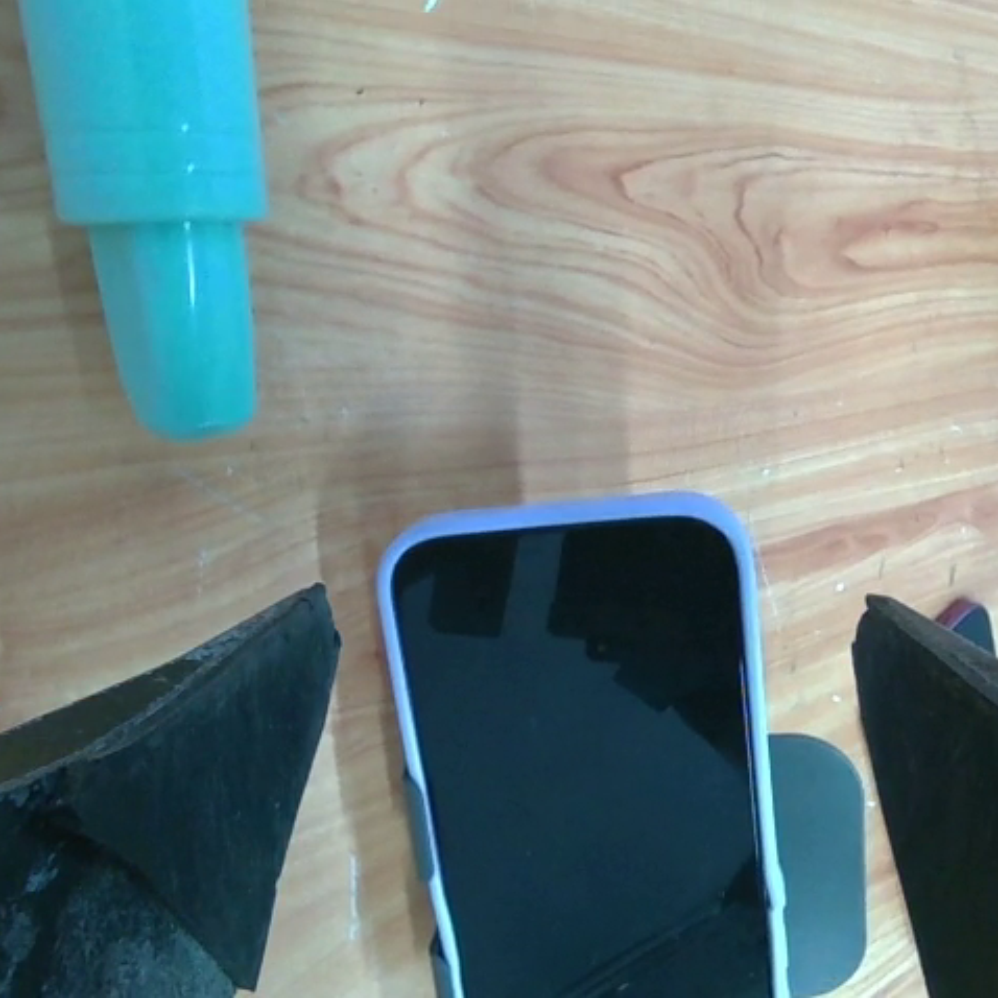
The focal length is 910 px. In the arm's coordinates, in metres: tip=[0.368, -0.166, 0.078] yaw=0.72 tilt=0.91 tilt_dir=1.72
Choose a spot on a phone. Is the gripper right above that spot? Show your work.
Phone: pixel (571, 616)
Spot straight below the gripper: (493, 569)
Error right in the image ≈ 0.013 m
Error up in the image ≈ -0.010 m
Image right, in the arm's axes = (cos(yaw), sin(yaw)) = (cos(0.72), sin(0.72)) = (0.752, 0.659)
Image up, in the arm's axes = (-sin(yaw), cos(yaw)) = (-0.659, 0.752)
Move = error right · image right + error up · image up = 0.013 · (0.752, 0.659) + (-0.010) · (-0.659, 0.752) = (0.016, 0.001) m
Goal = tip + move = (0.368, -0.166) + (0.016, 0.001) = (0.384, -0.165) m
Length of the move = √(0.016² + 0.001²) = 0.016 m
Lined up (within 0.02 m)? 0.016 < 0.02, so yes
